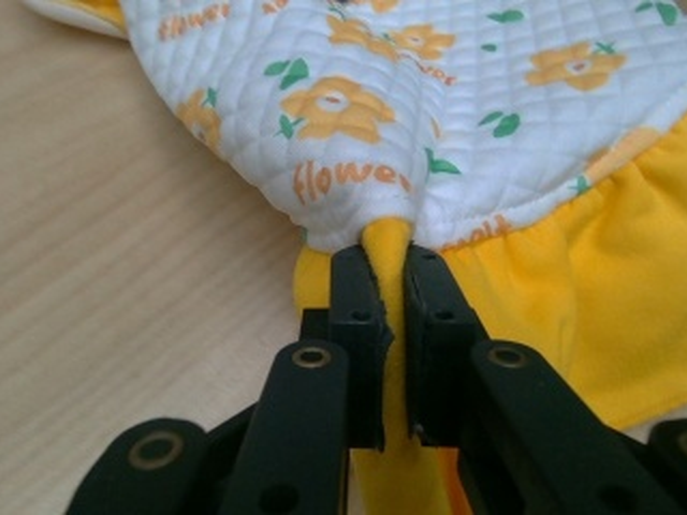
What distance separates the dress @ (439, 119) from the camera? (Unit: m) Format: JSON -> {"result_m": 0.140}
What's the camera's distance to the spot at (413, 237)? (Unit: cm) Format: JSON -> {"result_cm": 10.4}
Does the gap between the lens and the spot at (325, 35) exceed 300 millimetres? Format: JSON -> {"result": false}
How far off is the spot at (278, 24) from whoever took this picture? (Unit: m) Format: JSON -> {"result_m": 0.150}
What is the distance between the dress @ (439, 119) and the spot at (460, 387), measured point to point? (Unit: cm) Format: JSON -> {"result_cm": 8.8}
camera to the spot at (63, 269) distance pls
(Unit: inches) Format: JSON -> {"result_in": 6.2}
